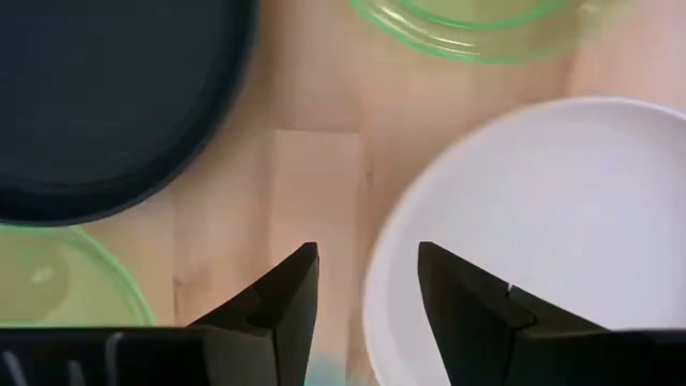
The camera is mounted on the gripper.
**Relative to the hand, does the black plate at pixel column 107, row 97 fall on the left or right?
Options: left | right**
left

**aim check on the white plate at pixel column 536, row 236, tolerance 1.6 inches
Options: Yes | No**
No

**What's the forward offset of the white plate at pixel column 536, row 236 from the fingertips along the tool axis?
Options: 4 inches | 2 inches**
2 inches

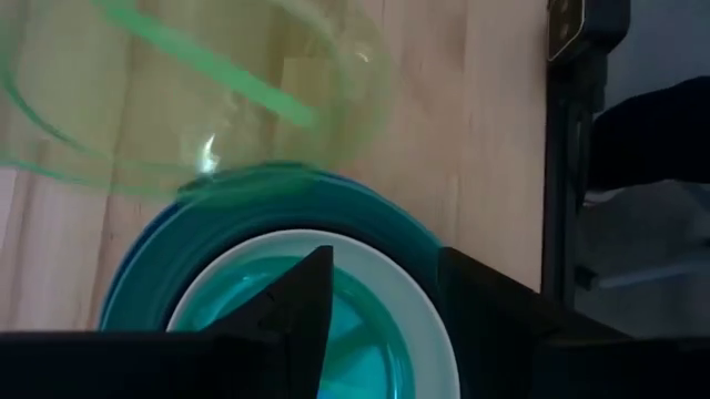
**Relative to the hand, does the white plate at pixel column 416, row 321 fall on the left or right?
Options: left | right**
right

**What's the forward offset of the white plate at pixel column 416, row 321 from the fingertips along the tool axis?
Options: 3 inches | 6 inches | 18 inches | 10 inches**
3 inches

